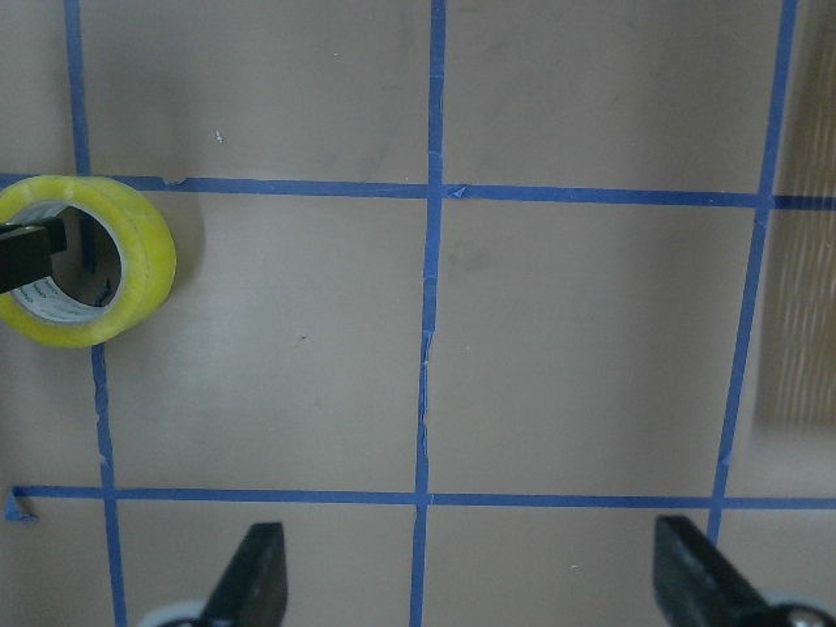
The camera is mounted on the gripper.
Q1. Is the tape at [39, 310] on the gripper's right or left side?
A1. left

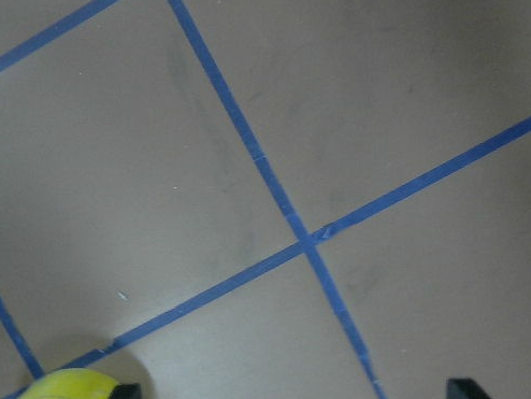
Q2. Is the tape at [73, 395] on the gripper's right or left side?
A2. left

